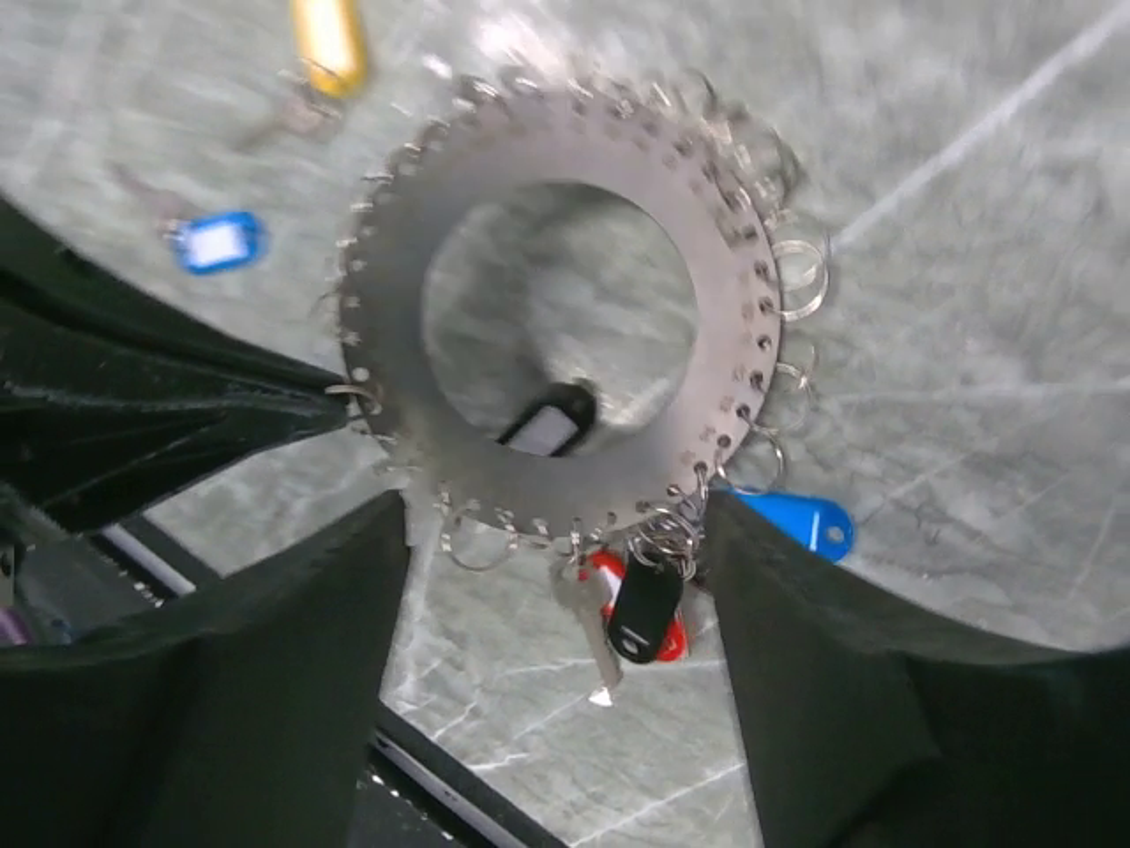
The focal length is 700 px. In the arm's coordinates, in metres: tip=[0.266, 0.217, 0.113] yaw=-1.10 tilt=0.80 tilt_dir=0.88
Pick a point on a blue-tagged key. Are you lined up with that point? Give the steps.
Blue-tagged key: pixel (818, 522)
Spot straight below the gripper: (670, 434)
Offset right in the image ≈ 0.049 m
Offset up in the image ≈ -0.025 m
Image right, in the arm's axes = (cos(yaw), sin(yaw)) = (cos(-1.10), sin(-1.10)) = (0.454, -0.891)
Image up, in the arm's axes = (-sin(yaw), cos(yaw)) = (0.891, 0.454)
Move = offset right × image right + offset up × image up = 0.049 × (0.454, -0.891) + (-0.025) × (0.891, 0.454) = (0.000, -0.055) m
Goal = tip + move = (0.266, 0.217) + (0.000, -0.055) = (0.266, 0.162) m
Length of the move = √(0.000² + (-0.055)²) = 0.055 m
Lined up (within 0.02 m)? 0.055 ≥ 0.02, so no
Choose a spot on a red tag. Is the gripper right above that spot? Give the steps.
Red tag: pixel (610, 566)
Spot straight below the gripper: (670, 434)
Offset right in the image ≈ -0.022 m
Offset up in the image ≈ -0.050 m
Image right, in the arm's axes = (cos(yaw), sin(yaw)) = (cos(-1.10), sin(-1.10)) = (0.454, -0.891)
Image up, in the arm's axes = (-sin(yaw), cos(yaw)) = (0.891, 0.454)
Move = offset right × image right + offset up × image up = -0.022 × (0.454, -0.891) + (-0.050) × (0.891, 0.454) = (-0.055, -0.003) m
Goal = tip + move = (0.266, 0.217) + (-0.055, -0.003) = (0.211, 0.214) m
Length of the move = √((-0.055)² + (-0.003)²) = 0.055 m
Lined up (within 0.02 m)? 0.055 ≥ 0.02, so no
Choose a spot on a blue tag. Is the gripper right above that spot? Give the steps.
Blue tag: pixel (218, 242)
Spot straight below the gripper: (670, 434)
Offset right in the image ≈ -0.200 m
Offset up in the image ≈ 0.070 m
Image right, in the arm's axes = (cos(yaw), sin(yaw)) = (cos(-1.10), sin(-1.10)) = (0.454, -0.891)
Image up, in the arm's axes = (-sin(yaw), cos(yaw)) = (0.891, 0.454)
Move = offset right × image right + offset up × image up = -0.200 × (0.454, -0.891) + 0.070 × (0.891, 0.454) = (-0.028, 0.210) m
Goal = tip + move = (0.266, 0.217) + (-0.028, 0.210) = (0.238, 0.427) m
Length of the move = √((-0.028)² + 0.210²) = 0.212 m
Lined up (within 0.02 m)? 0.212 ≥ 0.02, so no
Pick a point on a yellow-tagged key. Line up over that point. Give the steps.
Yellow-tagged key: pixel (327, 25)
Spot straight below the gripper: (670, 434)
Offset right in the image ≈ -0.133 m
Offset up in the image ≈ 0.147 m
Image right, in the arm's axes = (cos(yaw), sin(yaw)) = (cos(-1.10), sin(-1.10)) = (0.454, -0.891)
Image up, in the arm's axes = (-sin(yaw), cos(yaw)) = (0.891, 0.454)
Move = offset right × image right + offset up × image up = -0.133 × (0.454, -0.891) + 0.147 × (0.891, 0.454) = (0.071, 0.185) m
Goal = tip + move = (0.266, 0.217) + (0.071, 0.185) = (0.337, 0.402) m
Length of the move = √(0.071² + 0.185²) = 0.198 m
Lined up before moving (within 0.02 m)? 0.198 ≥ 0.02, so no
